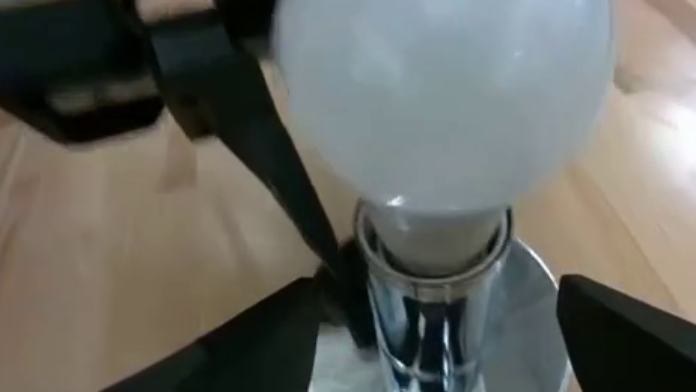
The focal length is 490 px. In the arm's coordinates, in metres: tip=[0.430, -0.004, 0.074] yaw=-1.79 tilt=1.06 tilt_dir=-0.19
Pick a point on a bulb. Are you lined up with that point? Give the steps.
Bulb: pixel (445, 49)
Spot straight below the gripper: (450, 294)
Error right in the picture ≈ -0.001 m
Error up in the picture ≈ 0.009 m
Picture right, in the arm's axes = (cos(yaw), sin(yaw)) = (cos(-1.79), sin(-1.79)) = (-0.217, -0.976)
Picture up, in the arm's axes = (-sin(yaw), cos(yaw)) = (0.976, -0.217)
Move = error right × picture right + error up × picture up = -0.001 × (-0.217, -0.976) + 0.009 × (0.976, -0.217) = (0.009, -0.001) m
Goal = tip + move = (0.430, -0.004) + (0.009, -0.001) = (0.439, -0.005) m
Distance to move = √(0.009² + (-0.001)²) = 0.009 m
Lined up (within 0.02 m)? 0.009 < 0.02, so yes
